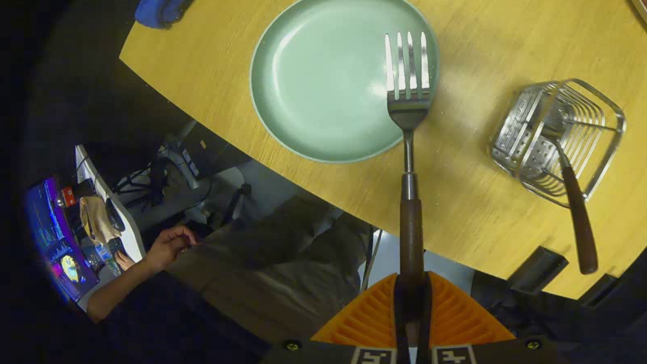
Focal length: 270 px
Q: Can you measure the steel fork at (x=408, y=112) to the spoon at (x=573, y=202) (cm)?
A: 13.1 cm
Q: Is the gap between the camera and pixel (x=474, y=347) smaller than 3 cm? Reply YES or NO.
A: NO
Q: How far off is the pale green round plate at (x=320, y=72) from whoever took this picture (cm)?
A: 28.2 cm
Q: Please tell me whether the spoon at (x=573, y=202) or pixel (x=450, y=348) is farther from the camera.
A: the spoon at (x=573, y=202)
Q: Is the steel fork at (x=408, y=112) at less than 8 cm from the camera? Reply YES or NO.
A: NO
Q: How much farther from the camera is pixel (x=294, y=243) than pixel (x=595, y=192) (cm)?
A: 41.1 cm
